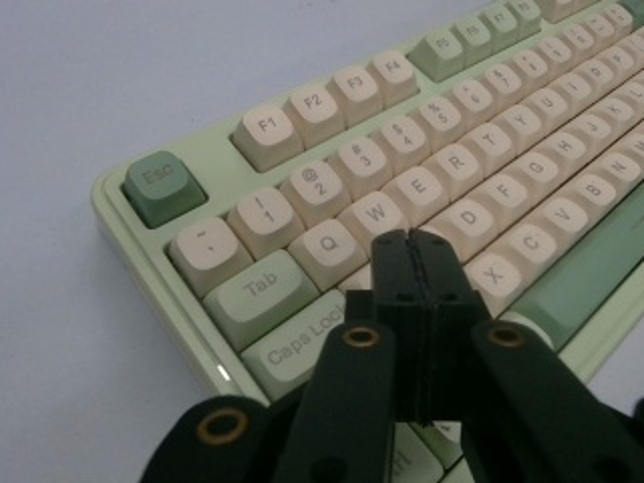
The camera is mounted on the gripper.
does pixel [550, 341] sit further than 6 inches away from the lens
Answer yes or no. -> No
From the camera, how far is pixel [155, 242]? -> 5 inches
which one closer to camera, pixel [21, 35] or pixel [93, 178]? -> Pixel [93, 178]
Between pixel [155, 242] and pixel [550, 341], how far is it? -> 5 inches
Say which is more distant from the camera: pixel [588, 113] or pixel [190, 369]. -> Pixel [588, 113]
